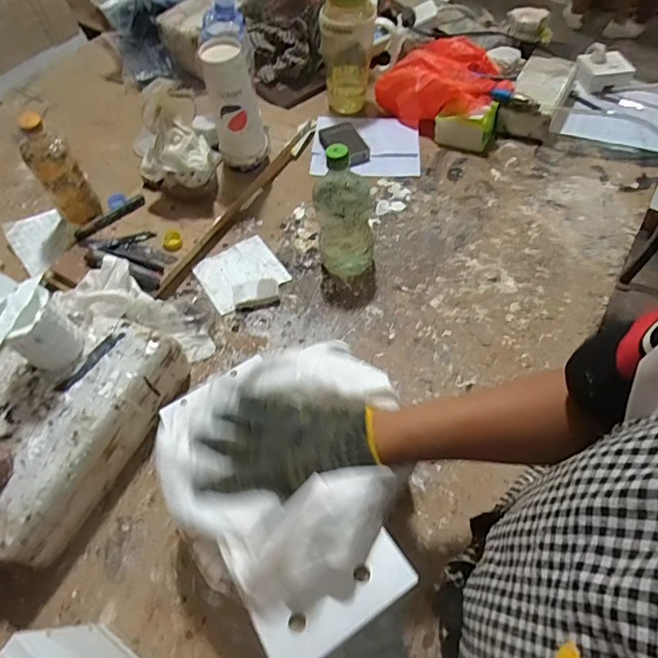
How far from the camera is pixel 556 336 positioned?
66.4cm

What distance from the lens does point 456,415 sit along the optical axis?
0.42 meters

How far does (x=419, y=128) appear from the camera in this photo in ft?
3.20

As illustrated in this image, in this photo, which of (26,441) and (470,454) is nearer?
(470,454)

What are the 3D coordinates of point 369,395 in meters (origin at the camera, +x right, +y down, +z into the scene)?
(0.040, 0.064, 0.462)

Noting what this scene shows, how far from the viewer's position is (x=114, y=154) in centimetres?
96.2

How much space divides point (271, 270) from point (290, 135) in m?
0.33

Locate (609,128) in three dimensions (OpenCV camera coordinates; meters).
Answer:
(0.526, -0.376, 0.889)

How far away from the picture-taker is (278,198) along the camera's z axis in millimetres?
870

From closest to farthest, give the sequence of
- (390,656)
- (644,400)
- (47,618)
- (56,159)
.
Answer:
(644,400)
(390,656)
(47,618)
(56,159)

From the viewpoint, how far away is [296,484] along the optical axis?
0.42 metres

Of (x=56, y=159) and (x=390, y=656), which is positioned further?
(x=56, y=159)

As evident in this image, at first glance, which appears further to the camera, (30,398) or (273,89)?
(273,89)

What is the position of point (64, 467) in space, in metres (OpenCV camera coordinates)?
(-0.284, 0.149, 0.512)

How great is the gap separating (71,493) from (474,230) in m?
0.68

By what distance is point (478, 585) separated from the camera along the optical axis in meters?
0.34

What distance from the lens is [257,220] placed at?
0.85 m

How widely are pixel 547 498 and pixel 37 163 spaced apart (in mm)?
797

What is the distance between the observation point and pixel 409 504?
55.2 centimetres

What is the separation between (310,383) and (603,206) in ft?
2.09

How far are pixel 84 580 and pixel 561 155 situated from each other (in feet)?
3.30

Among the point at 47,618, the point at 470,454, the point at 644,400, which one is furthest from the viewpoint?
the point at 47,618

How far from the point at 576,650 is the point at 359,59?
3.440 ft
